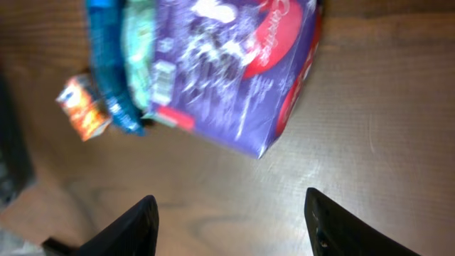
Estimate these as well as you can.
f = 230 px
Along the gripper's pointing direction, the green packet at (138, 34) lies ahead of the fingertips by 16cm.
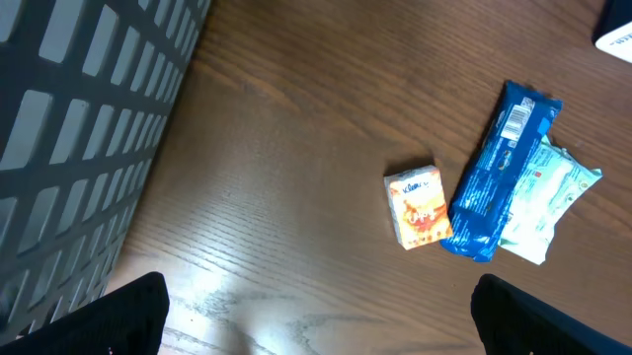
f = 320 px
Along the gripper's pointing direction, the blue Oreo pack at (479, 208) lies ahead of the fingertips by 21cm.
